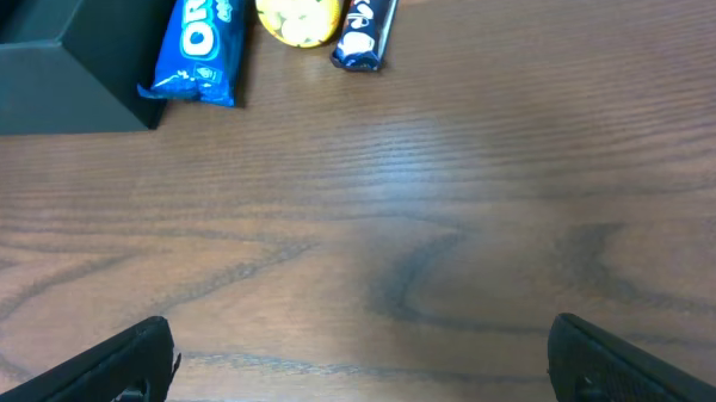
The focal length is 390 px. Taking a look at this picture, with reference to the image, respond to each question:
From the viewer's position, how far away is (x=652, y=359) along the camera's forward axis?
6.9cm

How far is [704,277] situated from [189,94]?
0.986 ft

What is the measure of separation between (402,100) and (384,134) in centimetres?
2.8

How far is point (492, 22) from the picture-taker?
0.269 m

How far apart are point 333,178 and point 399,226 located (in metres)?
0.050

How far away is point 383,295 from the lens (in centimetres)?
19.7

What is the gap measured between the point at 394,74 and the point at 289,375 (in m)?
0.194

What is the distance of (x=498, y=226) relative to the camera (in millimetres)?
205

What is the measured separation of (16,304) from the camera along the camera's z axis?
0.225 metres

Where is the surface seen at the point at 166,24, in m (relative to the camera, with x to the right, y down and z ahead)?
(-0.136, -0.125, 0.272)

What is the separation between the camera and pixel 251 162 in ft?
0.807

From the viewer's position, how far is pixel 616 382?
2.80 inches

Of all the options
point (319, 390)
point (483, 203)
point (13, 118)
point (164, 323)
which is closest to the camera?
point (164, 323)

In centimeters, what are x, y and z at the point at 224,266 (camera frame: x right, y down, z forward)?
(-7.5, 3.7, 21.7)

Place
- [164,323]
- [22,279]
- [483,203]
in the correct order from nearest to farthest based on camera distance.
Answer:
1. [164,323]
2. [483,203]
3. [22,279]

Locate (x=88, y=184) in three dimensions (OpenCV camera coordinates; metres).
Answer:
(-0.181, -0.011, 0.257)

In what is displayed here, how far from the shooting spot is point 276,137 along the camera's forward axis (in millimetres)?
252

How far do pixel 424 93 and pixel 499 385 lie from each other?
172mm

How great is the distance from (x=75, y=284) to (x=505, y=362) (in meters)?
0.241

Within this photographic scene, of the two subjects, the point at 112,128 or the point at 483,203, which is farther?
the point at 112,128

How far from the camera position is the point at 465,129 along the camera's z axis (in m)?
0.234

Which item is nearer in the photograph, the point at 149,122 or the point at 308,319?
the point at 308,319
